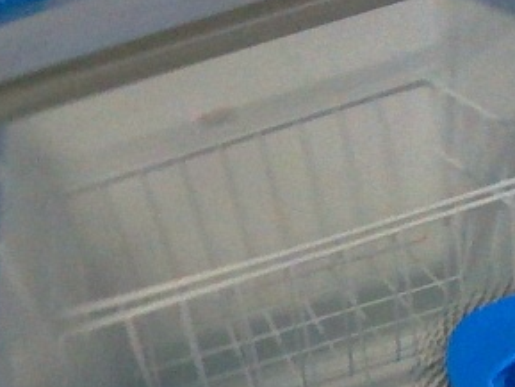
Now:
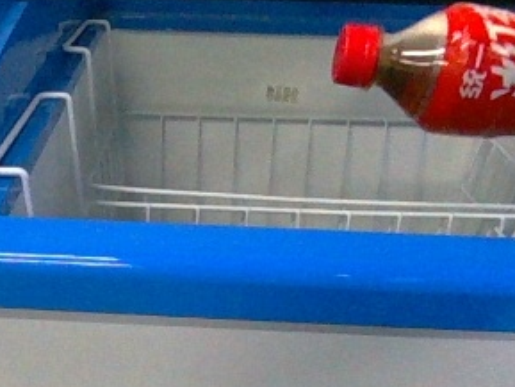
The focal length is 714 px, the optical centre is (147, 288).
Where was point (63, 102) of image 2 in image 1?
out of view
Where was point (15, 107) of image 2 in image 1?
out of view
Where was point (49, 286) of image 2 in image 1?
out of view
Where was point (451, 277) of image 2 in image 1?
out of view
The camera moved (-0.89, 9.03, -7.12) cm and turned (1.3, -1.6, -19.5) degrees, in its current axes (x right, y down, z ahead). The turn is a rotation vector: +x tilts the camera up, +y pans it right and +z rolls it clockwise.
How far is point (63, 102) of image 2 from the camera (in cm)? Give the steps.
Match in image 1: out of view, so can't triangulate
Depth by eye ≈ 48.0 cm
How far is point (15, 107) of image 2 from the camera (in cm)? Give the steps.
Match in image 1: out of view, so can't triangulate
Depth by eye ≈ 42.7 cm
